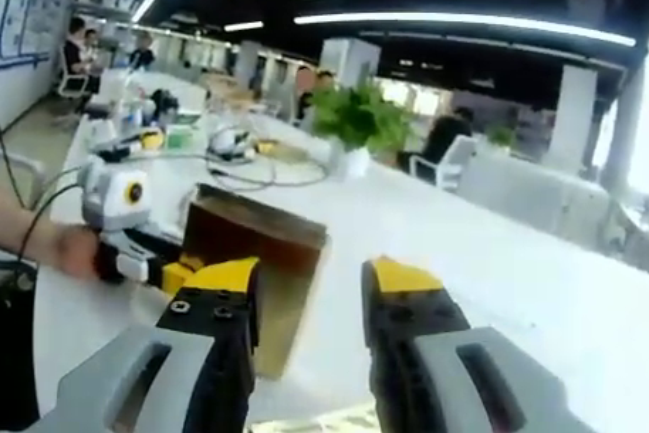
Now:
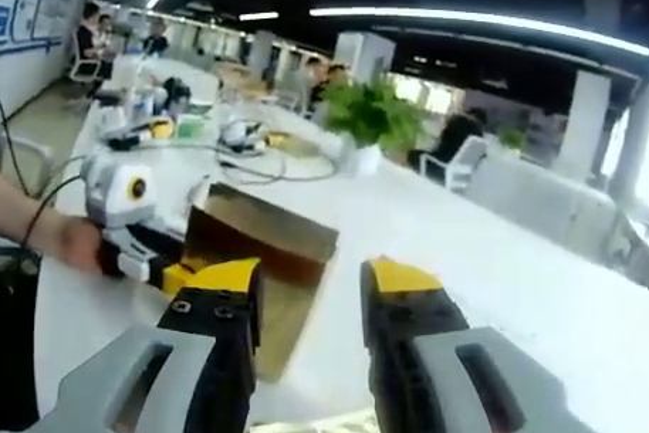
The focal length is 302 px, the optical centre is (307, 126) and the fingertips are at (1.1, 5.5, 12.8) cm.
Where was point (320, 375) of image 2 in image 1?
[320, 373]
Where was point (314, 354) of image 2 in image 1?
[313, 352]
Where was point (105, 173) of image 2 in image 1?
[102, 179]
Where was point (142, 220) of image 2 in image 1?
[138, 225]
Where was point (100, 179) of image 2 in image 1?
[97, 184]
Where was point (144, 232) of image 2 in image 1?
[140, 235]
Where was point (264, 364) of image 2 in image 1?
[264, 363]
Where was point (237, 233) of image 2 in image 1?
[238, 229]
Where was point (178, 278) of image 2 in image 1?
[177, 276]
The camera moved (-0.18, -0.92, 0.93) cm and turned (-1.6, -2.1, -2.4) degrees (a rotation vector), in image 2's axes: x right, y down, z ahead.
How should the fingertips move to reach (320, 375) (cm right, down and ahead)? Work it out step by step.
Match in image 1: (320, 373)
Lens distortion: too large to triangulate
Depth by eye ≈ 23.6 cm
Right of the camera ≈ 1.3 cm
Down from the camera ≈ 26.0 cm
Offset = (right, down, depth) - fingertips = (1.3, 26.0, 23.6) - (1.1, 5.5, 12.8) = (0.2, 20.5, 10.8) cm
Is that point where the fingertips would close? no
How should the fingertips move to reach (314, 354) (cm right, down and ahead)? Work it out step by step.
Match in image 1: (313, 352)
Lens distortion: too large to triangulate
Depth by eye ≈ 26.7 cm
Right of the camera ≈ 0.7 cm
Down from the camera ≈ 25.4 cm
Offset = (right, down, depth) - fingertips = (0.7, 25.4, 26.7) - (1.1, 5.5, 12.8) = (-0.4, 19.9, 13.9) cm
Is that point where the fingertips would close? no
